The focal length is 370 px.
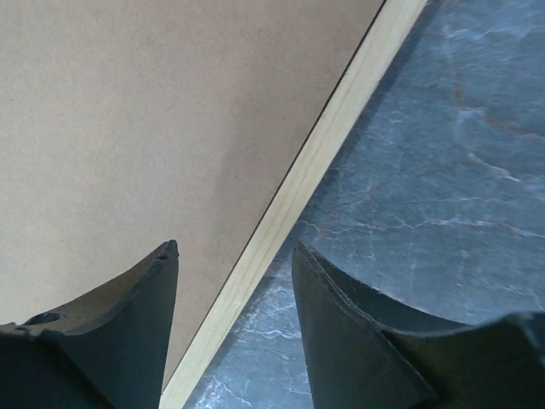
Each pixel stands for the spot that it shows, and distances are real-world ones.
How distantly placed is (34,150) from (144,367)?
184 mm

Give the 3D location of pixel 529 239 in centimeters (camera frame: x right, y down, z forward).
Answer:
(12.3, 1.7, 18.8)

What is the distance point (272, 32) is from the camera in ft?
0.605

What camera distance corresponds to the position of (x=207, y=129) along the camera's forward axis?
19.9cm

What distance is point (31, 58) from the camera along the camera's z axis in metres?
0.205

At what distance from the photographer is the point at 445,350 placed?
1.85 inches

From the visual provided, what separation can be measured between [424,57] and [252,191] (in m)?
0.106

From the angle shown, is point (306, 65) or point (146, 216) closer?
point (306, 65)

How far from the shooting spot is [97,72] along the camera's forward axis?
201mm

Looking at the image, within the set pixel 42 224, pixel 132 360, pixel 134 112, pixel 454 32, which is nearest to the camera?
pixel 132 360

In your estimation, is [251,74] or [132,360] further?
[251,74]

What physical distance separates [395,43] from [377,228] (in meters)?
0.090

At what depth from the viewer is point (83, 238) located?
22.5 centimetres

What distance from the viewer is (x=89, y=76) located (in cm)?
20.2

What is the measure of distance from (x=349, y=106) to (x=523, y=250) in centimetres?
11.0

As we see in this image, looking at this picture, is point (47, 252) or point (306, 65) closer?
point (306, 65)

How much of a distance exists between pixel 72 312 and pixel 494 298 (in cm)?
19.8

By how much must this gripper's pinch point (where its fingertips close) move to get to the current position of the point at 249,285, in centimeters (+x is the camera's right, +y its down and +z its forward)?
(0.2, 2.9, 6.1)

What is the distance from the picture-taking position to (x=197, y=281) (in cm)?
21.9

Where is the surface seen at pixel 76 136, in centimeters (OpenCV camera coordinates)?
(-11.8, -4.1, 21.1)

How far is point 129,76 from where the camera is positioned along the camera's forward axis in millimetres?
199

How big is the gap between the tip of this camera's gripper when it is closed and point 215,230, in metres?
0.065

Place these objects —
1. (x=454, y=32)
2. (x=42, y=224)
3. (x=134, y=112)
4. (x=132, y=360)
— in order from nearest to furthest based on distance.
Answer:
(x=132, y=360)
(x=454, y=32)
(x=134, y=112)
(x=42, y=224)

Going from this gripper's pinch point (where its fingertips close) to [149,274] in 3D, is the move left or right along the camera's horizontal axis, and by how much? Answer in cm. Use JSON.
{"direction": "left", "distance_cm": 1.9}

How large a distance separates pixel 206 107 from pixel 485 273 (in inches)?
6.57

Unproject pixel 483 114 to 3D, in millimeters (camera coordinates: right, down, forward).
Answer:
(98, -42, 181)

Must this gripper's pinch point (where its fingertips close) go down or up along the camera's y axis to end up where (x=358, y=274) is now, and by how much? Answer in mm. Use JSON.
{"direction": "down", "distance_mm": 20}
